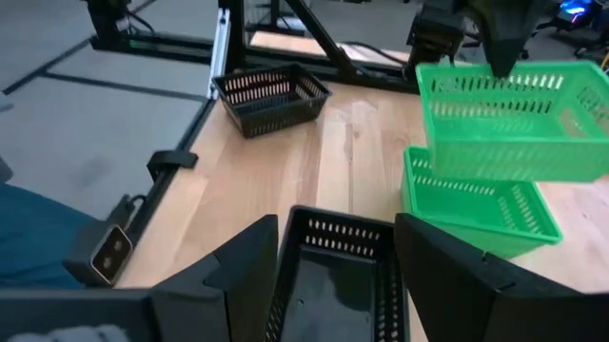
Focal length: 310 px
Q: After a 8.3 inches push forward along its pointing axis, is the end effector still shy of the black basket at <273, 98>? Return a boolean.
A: true
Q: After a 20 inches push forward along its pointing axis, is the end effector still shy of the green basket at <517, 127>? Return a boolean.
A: false
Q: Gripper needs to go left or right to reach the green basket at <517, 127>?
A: right
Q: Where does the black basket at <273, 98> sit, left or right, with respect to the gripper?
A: left
